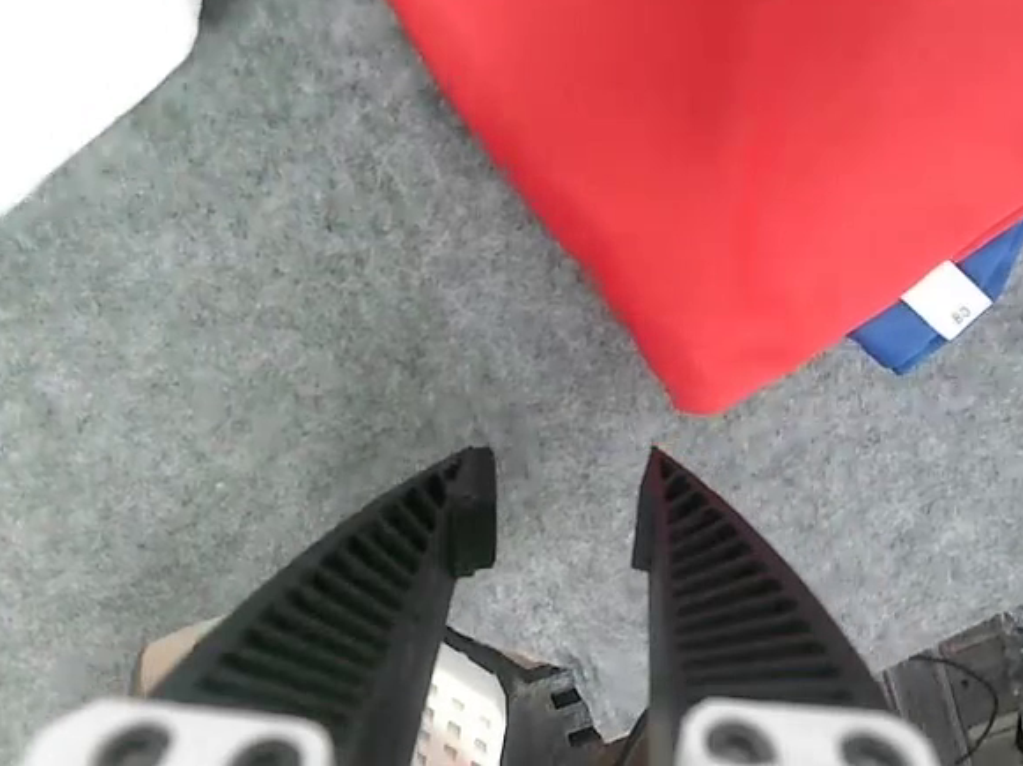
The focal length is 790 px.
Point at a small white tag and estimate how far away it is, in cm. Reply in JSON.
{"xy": [948, 300], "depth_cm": 20.1}
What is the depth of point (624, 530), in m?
0.252
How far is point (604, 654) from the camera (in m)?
0.264
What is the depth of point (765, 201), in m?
0.196
